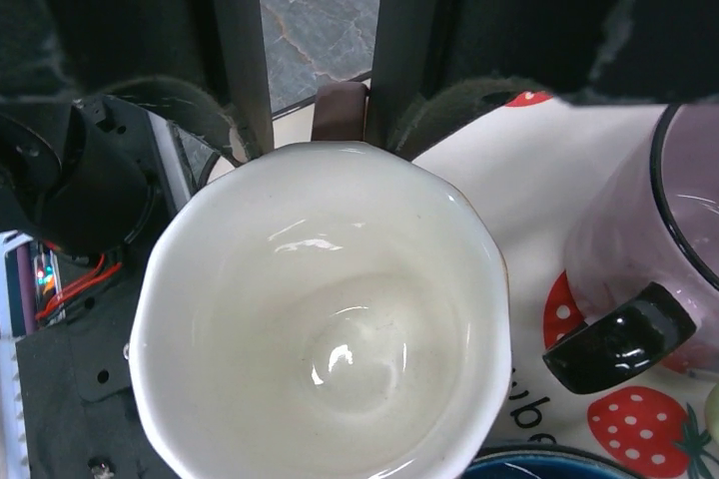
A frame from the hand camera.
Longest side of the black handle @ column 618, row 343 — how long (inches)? 1.4
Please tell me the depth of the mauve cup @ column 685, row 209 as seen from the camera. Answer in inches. 7.5
